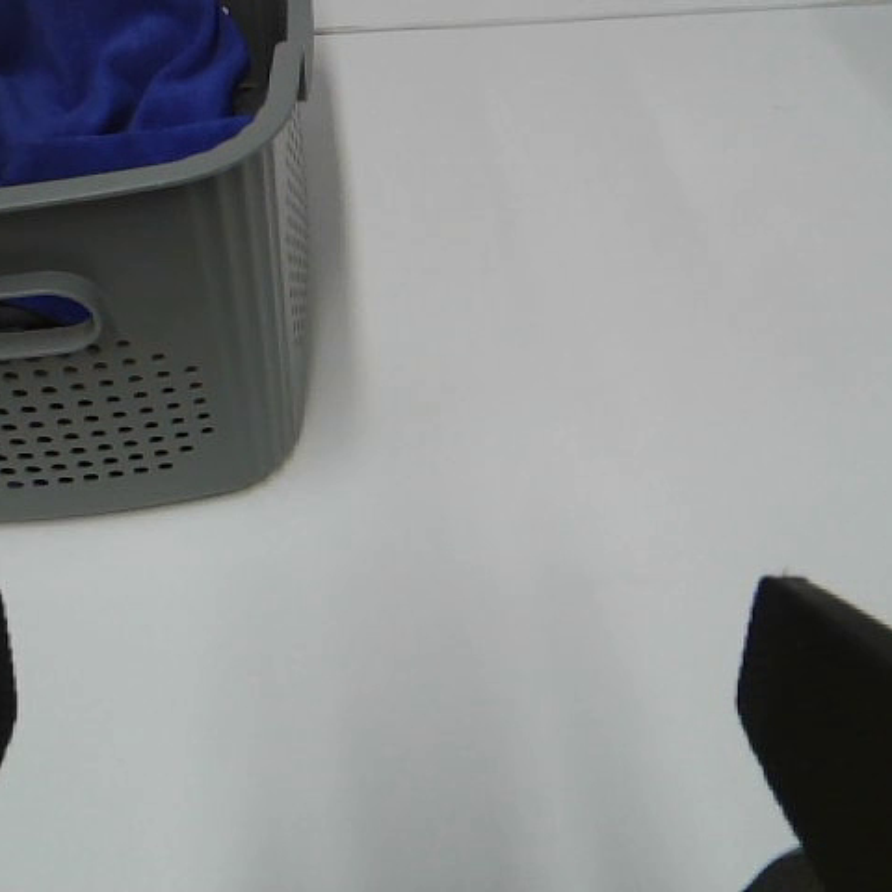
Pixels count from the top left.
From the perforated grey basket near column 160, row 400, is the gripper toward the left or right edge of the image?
Right.

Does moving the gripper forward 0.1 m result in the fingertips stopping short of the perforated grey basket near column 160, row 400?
Yes.

